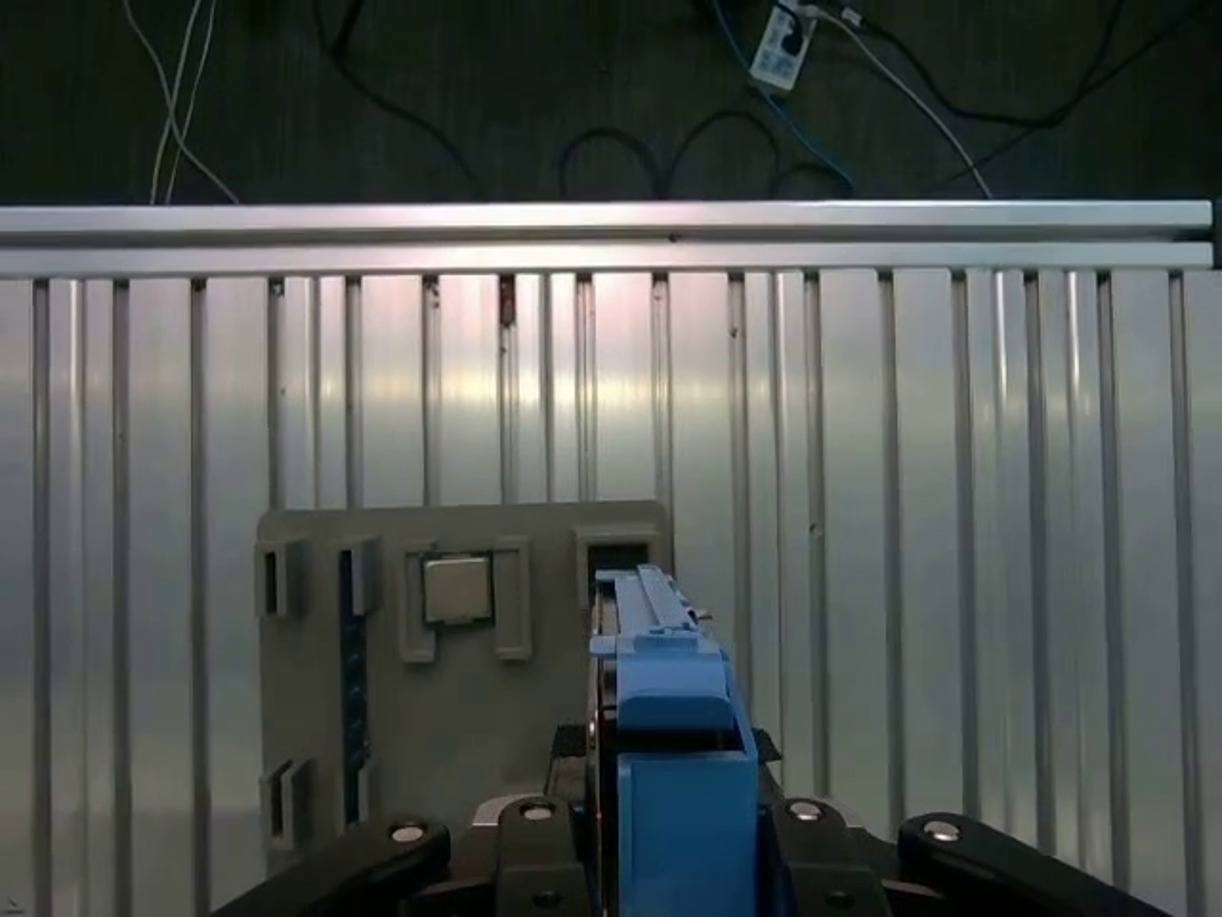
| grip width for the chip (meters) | 0.03 |
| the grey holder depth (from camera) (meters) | 0.38 |
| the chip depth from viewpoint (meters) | 0.37 |
